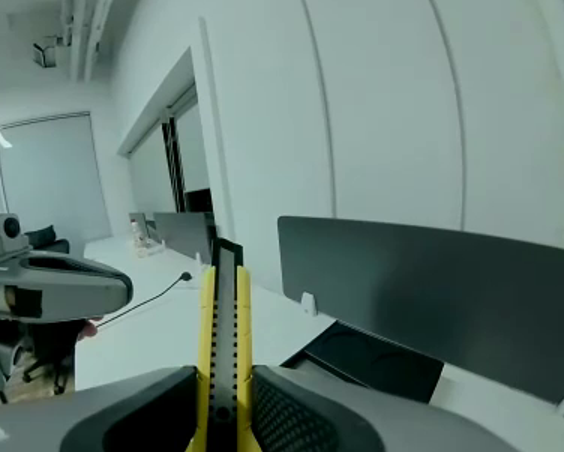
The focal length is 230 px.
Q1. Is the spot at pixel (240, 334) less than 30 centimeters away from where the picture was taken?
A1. Yes.

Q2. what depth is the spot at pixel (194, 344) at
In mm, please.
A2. 452 millimeters.

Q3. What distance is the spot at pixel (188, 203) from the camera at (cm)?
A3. 159.9 centimeters.

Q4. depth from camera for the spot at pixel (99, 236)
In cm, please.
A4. 221.3 centimeters.

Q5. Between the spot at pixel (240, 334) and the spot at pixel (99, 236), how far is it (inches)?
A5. 119.6 inches.

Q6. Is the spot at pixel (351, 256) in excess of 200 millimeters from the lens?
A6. Yes.

